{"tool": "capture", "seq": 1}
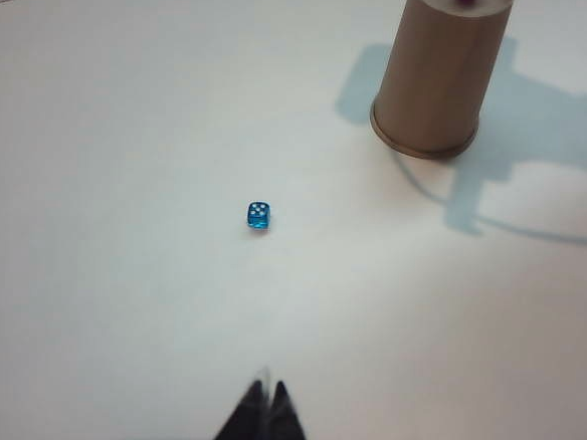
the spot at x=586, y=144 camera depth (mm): 298
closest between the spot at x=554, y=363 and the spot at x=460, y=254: spot at x=554, y=363
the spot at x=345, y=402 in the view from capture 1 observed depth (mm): 215
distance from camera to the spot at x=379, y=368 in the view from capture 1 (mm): 223
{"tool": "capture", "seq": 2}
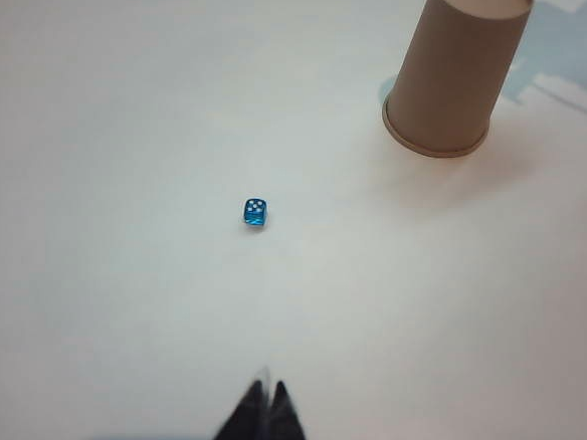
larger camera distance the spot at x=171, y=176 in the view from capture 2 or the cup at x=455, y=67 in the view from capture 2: spot at x=171, y=176 in the view from capture 2
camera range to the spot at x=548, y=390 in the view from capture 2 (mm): 217
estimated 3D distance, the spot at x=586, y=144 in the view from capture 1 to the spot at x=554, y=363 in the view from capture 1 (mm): 157
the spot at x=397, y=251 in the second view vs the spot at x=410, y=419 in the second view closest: spot at x=410, y=419 in the second view
